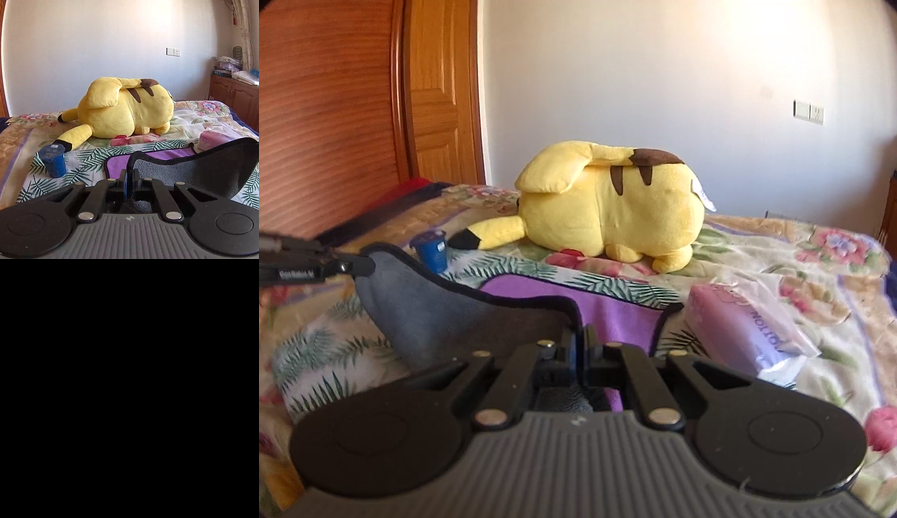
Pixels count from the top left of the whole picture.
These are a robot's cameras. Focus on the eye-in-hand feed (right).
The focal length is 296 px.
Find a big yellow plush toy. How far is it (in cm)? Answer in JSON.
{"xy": [610, 207], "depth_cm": 54.1}
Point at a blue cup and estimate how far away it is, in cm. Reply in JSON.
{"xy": [433, 249], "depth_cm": 46.2}
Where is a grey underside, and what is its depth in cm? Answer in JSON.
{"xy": [430, 319], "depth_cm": 18.7}
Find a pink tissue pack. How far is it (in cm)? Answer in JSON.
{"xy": [749, 323], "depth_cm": 26.8}
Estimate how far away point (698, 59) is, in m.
1.099
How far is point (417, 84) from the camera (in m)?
1.193
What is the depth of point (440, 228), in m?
0.685
